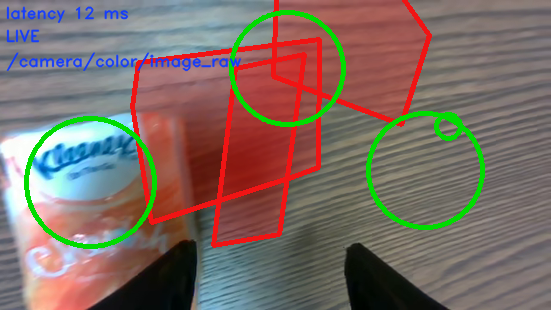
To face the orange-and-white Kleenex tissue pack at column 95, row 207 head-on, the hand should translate 5.5cm to the left and 2.0cm up.
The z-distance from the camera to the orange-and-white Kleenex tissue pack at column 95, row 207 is 8.7cm.
